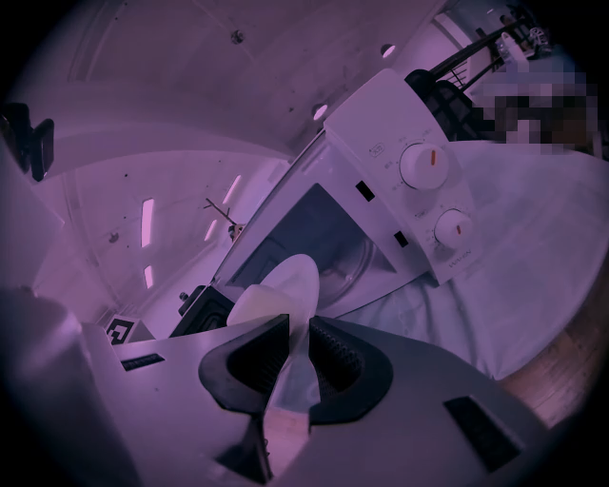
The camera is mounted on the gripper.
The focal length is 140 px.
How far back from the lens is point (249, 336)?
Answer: Roughly 6.7 centimetres from the viewpoint.
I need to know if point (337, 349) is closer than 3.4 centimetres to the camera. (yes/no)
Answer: No.
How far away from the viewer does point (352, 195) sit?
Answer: Estimated at 14.6 centimetres.
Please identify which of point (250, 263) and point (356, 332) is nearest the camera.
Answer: Looks like point (356, 332).
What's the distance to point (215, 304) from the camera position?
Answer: Close to 25.7 centimetres.
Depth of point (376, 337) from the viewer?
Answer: 6.4 centimetres from the camera.
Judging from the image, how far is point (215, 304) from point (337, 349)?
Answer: That's roughly 28.5 centimetres.
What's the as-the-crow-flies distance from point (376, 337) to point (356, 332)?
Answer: 1.2 centimetres or so.
